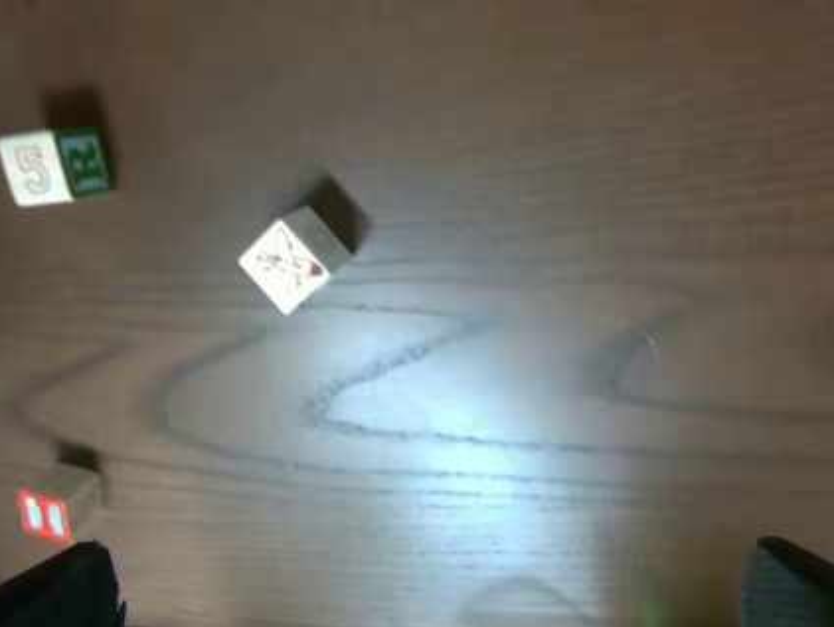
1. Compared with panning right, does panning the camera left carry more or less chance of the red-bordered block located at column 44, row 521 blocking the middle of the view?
more
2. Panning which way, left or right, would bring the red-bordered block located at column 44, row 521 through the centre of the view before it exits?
left
